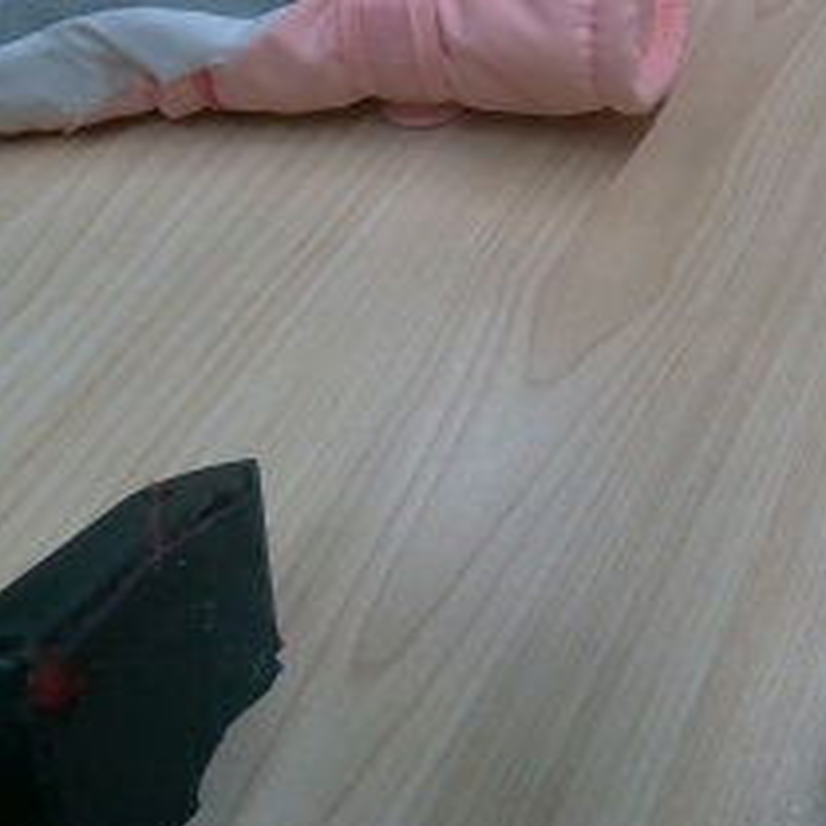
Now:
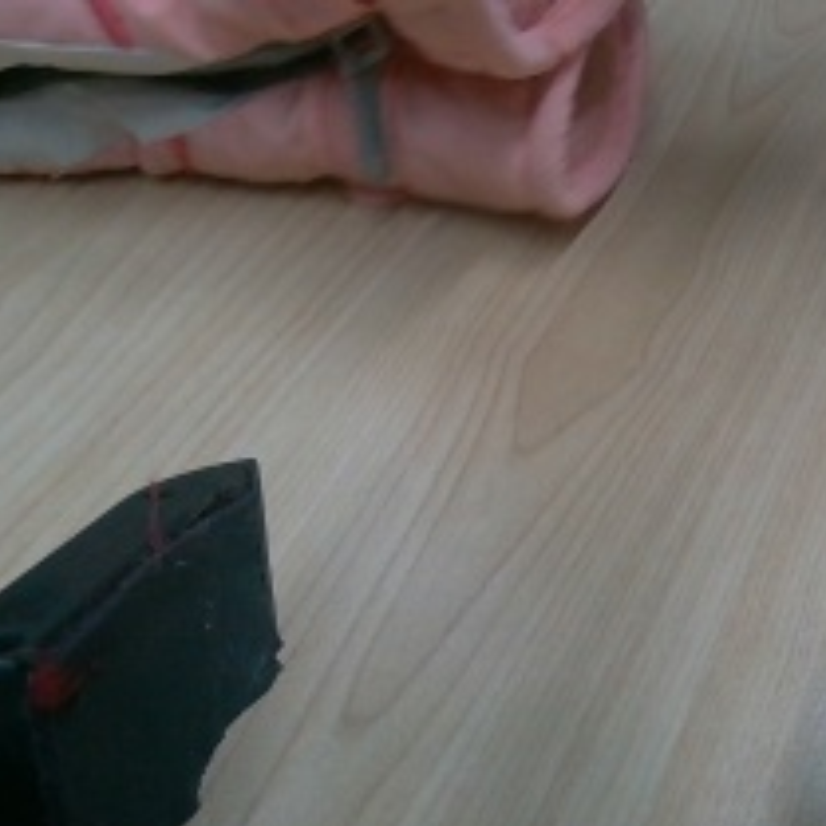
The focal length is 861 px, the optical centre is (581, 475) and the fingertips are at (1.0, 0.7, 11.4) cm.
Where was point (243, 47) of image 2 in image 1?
out of view
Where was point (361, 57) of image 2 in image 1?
out of view
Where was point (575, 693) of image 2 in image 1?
[594, 637]
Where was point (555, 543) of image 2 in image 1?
[571, 480]
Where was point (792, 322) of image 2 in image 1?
[823, 241]
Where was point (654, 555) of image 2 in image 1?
[676, 491]
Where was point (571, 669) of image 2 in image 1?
[589, 612]
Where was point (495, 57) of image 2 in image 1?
out of view
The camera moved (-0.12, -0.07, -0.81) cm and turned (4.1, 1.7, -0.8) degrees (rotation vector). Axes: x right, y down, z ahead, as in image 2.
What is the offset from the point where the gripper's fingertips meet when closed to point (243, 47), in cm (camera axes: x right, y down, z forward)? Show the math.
Match in image 1: out of view, so can't triangulate
Depth: about 17.3 cm
Right of the camera = (x - centre x) * depth / focal length = (243 - 581) * 17.3 / 861 = -6.8 cm
Down from the camera = (y - centre y) * depth / focal length = (47 - 475) * 17.3 / 861 = -8.6 cm
Offset = (right, down, depth) - fingertips = (-6.8, -8.6, 17.3) - (1.0, 0.7, 11.4) = (-7.8, -9.3, 5.9) cm
Between the fingers? no
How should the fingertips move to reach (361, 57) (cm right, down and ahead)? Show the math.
Match in image 1: out of view, so can't triangulate
Depth: about 18.1 cm
Right of the camera = (x - centre x) * depth / focal length = (361 - 581) * 18.1 / 861 = -4.6 cm
Down from the camera = (y - centre y) * depth / focal length = (57 - 475) * 18.1 / 861 = -8.8 cm
Offset = (right, down, depth) - fingertips = (-4.6, -8.8, 18.1) - (1.0, 0.7, 11.4) = (-5.6, -9.5, 6.7) cm
Between the fingers? no
